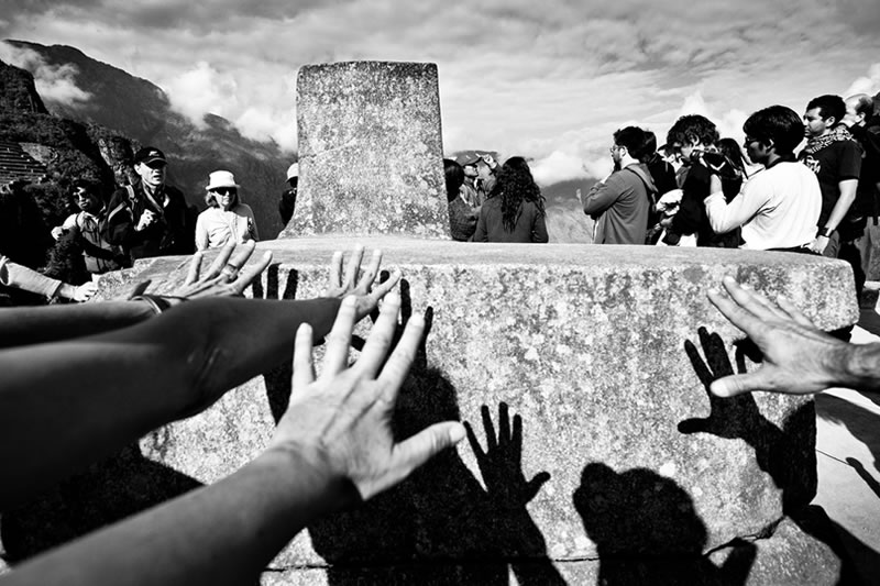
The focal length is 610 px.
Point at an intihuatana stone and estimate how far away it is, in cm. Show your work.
Location: (562, 397)
Edges: (144, 441), (810, 402)
Apparent span = √((810 − 144)² + (441 − 402)²) = 667 px
True span ≈ 192.5 cm
Depth = focal length × true span ÷ apparent span = 610 × 192.5 ÷ 667 = 176.0 cm
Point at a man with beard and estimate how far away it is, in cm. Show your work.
Location: (835, 180)
Edges: (822, 97), (857, 293)
Apparent span = √((857 − 822)² + (293 − 97)²) = 199 px
True span ≈ 114.4 cm
Depth = focal length × true span ÷ apparent span = 610 × 114.4 ÷ 199 = 350.7 cm
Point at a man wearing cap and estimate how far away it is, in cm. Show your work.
Location: (150, 212)
Edges: (144, 147), (153, 255)
Apparent span = √((153 − 144)² + (255 − 147)²) = 108 px
True span ≈ 70.5 cm
Depth = focal length × true span ÷ apparent span = 610 × 70.5 ÷ 108 = 398.2 cm
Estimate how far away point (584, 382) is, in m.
1.745
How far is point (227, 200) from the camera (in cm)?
407.8
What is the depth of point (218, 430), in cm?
175.8
